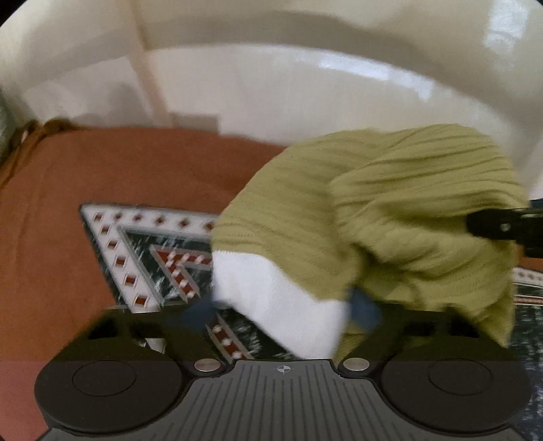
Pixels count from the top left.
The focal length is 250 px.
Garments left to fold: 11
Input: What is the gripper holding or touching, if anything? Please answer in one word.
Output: Fabric
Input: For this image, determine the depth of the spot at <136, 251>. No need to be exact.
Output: about 16 cm
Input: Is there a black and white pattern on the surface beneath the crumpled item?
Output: Yes, the surface beneath it has a black and white pattern.
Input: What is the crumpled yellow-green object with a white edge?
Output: A piece of fabric
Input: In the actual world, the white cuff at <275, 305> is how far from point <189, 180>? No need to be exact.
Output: about 14 cm
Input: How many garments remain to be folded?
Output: 11 garments
